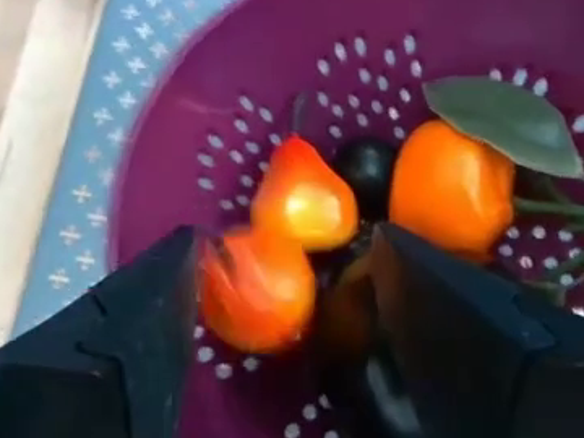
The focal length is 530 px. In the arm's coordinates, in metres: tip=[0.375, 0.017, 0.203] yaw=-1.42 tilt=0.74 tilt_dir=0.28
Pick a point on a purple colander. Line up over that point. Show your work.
Purple colander: pixel (218, 117)
Where the gripper would land: (301, 270)
Offset right in the image ≈ -0.023 m
Offset up in the image ≈ 0.046 m
Image right, in the arm's axes = (cos(yaw), sin(yaw)) = (cos(-1.42), sin(-1.42)) = (0.150, -0.989)
Image up, in the arm's axes = (-sin(yaw), cos(yaw)) = (0.989, 0.150)
Move = offset right × image right + offset up × image up = -0.023 × (0.150, -0.989) + 0.046 × (0.989, 0.150) = (0.042, 0.030) m
Target = tip + move = (0.375, 0.017) + (0.042, 0.030) = (0.417, 0.047) m
Distance to move = √(0.042² + 0.030²) = 0.052 m
Already lined up (within 0.02 m)? 0.052 ≥ 0.02, so no
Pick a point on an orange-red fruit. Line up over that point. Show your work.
Orange-red fruit: pixel (258, 287)
Where the gripper would land: (301, 270)
Offset right in the image ≈ -0.010 m
Offset up in the image ≈ -0.005 m
Image right, in the arm's axes = (cos(yaw), sin(yaw)) = (cos(-1.42), sin(-1.42)) = (0.150, -0.989)
Image up, in the arm's axes = (-sin(yaw), cos(yaw)) = (0.989, 0.150)
Move = offset right × image right + offset up × image up = -0.010 × (0.150, -0.989) + (-0.005) × (0.989, 0.150) = (-0.006, 0.009) m
Target = tip + move = (0.375, 0.017) + (-0.006, 0.009) = (0.369, 0.026) m
Distance to move = √((-0.006)² + 0.009²) = 0.011 m
Already lined up (within 0.02 m)? 0.011 < 0.02, so yes
